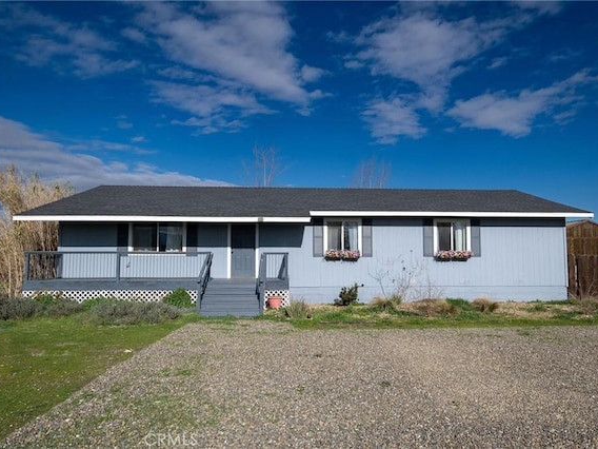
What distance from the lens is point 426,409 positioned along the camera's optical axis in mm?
4731

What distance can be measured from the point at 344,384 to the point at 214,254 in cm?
938

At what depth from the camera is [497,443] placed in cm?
390

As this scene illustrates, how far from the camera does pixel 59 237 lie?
46.0ft

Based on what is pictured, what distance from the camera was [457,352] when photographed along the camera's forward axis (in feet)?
24.5

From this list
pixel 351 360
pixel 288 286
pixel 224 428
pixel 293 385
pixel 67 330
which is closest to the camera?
pixel 224 428

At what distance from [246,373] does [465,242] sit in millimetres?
10506

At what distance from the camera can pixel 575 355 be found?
7182mm

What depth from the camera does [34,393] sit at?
17.9ft

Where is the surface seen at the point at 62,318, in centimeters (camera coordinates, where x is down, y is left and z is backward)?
(241, 604, -1116)

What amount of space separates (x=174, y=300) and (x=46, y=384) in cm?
673

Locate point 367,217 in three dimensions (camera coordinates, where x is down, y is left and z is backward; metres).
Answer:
(-0.22, -2.29, -14.23)

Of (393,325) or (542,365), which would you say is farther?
(393,325)

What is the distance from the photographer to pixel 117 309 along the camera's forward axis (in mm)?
11043

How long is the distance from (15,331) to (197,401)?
6.85 meters

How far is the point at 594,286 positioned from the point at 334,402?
44.2 ft

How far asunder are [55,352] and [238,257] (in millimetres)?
7249

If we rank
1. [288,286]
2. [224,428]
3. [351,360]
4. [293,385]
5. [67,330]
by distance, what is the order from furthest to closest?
[288,286] → [67,330] → [351,360] → [293,385] → [224,428]

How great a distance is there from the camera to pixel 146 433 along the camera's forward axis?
420 centimetres

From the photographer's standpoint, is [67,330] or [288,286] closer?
[67,330]

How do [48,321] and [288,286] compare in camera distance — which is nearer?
[48,321]

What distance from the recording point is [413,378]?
5895 millimetres

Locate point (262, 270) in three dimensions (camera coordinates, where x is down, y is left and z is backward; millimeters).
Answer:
(1306, 1028, -12299)
